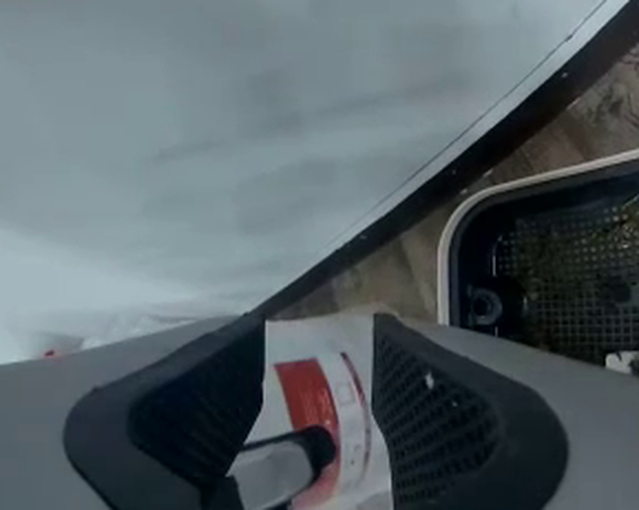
(1) Say the depth of the point at (173, 248).
Solution: approx. 17.3 inches
(2) How far from the camera would you say the point at (138, 56) is?
Solution: approx. 7.0 inches
(3) Which would the camera see as farther away: the point at (553, 100) or the point at (122, 78)?
Solution: the point at (553, 100)
